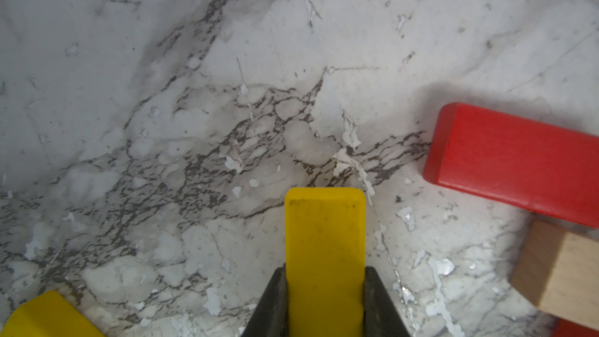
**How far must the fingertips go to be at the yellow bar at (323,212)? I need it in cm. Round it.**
roughly 3 centimeters

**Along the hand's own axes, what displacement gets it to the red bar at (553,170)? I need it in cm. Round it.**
right 8 centimeters, up 5 centimeters and forward 1 centimeter

